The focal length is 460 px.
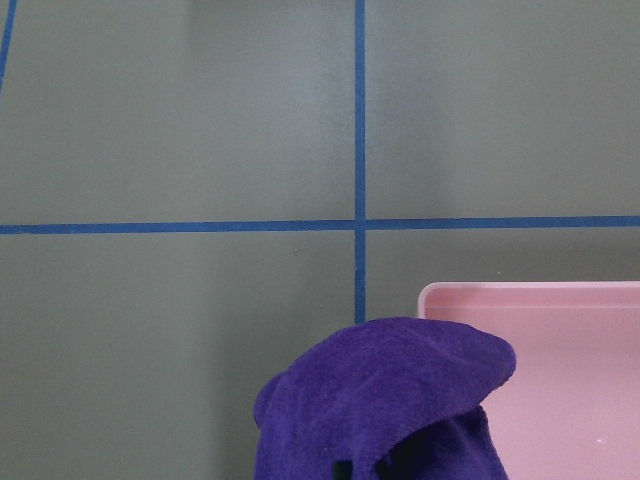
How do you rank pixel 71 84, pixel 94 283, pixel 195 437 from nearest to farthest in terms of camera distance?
pixel 195 437, pixel 94 283, pixel 71 84

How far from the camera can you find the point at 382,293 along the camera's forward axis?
0.432 m

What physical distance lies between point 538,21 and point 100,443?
59.7 cm

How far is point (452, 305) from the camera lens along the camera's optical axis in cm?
41.7

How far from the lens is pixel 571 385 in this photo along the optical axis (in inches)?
15.75

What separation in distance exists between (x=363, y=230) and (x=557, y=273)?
18.1cm

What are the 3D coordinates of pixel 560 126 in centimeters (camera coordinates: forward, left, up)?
(45.1, -23.3, 10.9)

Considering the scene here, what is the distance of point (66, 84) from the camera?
506 millimetres

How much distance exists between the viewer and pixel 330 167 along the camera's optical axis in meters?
0.461

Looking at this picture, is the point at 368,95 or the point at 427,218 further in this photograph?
the point at 368,95

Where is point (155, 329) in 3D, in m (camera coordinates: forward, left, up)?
(0.443, 0.159, -0.087)

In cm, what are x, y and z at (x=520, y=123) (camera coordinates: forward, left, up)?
(45.5, -19.6, 11.3)

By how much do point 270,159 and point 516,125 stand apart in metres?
0.246

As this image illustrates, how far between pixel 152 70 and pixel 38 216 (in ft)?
0.639

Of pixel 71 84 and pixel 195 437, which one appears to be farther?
pixel 71 84

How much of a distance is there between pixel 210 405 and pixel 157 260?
0.486 feet

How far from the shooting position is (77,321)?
0.451 meters

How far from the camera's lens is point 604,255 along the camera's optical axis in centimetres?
42.3

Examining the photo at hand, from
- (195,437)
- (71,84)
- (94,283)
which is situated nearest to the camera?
(195,437)

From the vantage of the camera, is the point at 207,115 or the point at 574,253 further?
the point at 207,115

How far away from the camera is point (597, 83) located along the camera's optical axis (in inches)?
17.97

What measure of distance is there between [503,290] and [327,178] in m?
0.201

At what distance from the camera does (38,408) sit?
437 mm
